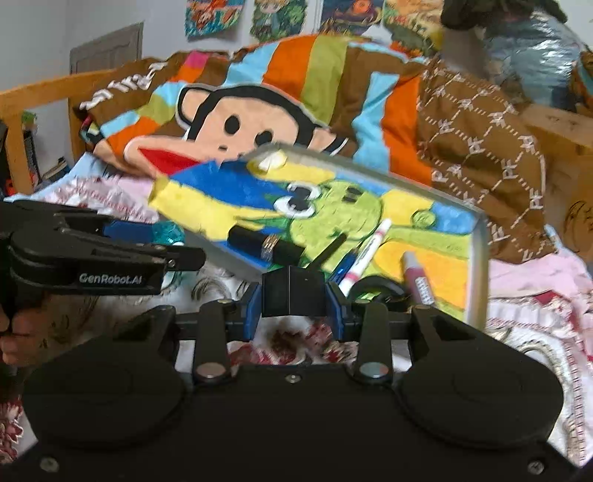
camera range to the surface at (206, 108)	46.6 cm
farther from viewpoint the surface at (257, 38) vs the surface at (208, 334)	the surface at (257, 38)
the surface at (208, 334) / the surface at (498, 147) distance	48.9 cm
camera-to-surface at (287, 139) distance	46.7 cm
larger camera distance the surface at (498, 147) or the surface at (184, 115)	the surface at (184, 115)
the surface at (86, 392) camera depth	4.0 cm
